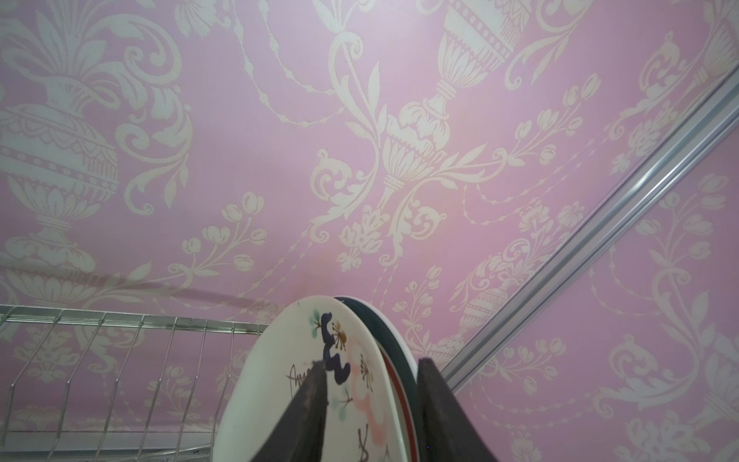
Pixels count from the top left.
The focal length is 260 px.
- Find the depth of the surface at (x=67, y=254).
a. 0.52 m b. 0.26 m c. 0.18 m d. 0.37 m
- b
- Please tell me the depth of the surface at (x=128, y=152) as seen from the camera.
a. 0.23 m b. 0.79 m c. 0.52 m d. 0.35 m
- a
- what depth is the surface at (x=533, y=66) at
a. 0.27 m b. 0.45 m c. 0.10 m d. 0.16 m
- a
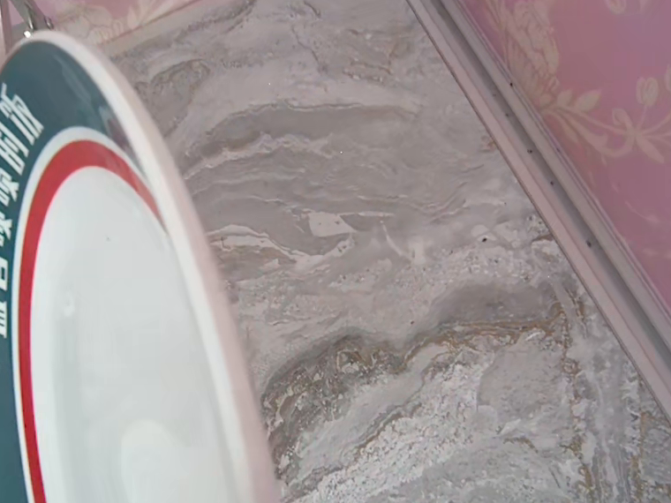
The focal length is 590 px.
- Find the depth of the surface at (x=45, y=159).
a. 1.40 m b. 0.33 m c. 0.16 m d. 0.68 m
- c
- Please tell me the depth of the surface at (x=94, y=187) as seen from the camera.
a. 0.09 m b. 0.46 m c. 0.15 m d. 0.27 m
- c
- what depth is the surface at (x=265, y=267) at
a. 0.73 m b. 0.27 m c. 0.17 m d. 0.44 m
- d
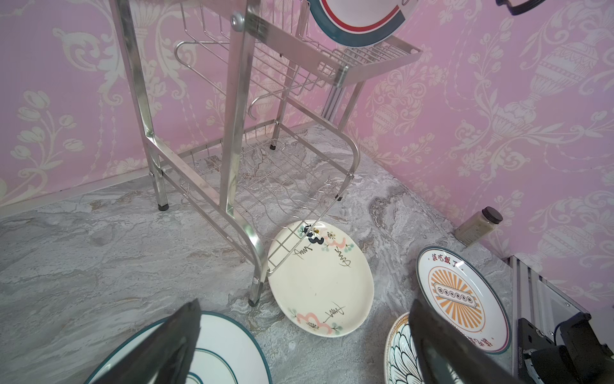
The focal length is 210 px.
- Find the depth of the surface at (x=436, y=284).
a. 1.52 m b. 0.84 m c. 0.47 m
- c
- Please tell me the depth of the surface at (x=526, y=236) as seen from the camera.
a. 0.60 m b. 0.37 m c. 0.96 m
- a
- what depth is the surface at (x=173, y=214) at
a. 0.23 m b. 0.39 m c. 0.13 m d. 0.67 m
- b
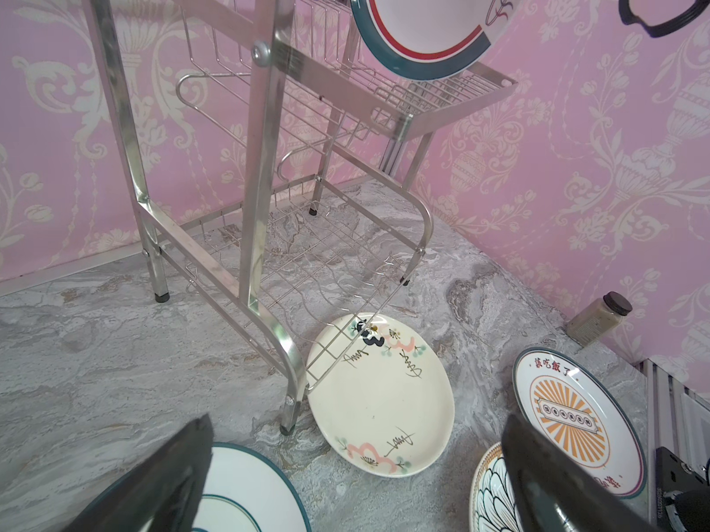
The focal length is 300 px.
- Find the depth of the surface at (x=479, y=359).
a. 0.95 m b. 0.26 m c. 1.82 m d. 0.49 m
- d
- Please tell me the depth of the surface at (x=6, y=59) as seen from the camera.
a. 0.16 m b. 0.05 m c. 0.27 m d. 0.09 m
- c
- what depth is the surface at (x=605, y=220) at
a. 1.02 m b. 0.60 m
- b
